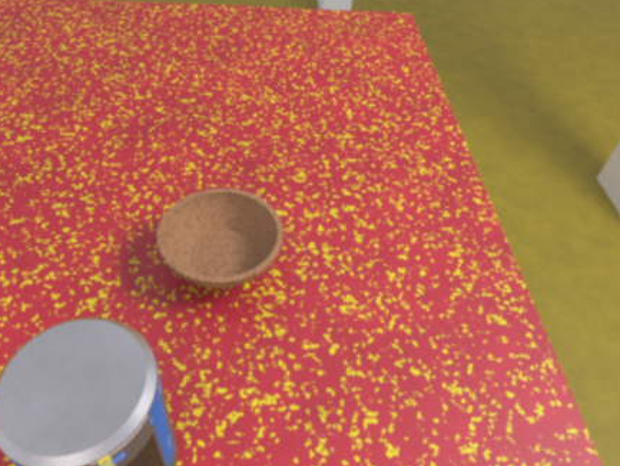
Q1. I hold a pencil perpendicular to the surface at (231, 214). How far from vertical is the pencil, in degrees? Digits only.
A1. 51

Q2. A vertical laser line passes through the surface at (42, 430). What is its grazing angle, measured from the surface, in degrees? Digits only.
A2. 90

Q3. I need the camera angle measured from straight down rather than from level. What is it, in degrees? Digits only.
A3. 42

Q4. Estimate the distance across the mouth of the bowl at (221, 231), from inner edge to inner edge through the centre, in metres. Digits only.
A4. 0.089

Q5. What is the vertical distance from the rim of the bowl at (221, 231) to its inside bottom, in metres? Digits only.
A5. 0.028

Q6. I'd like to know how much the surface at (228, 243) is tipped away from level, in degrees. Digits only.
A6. 0

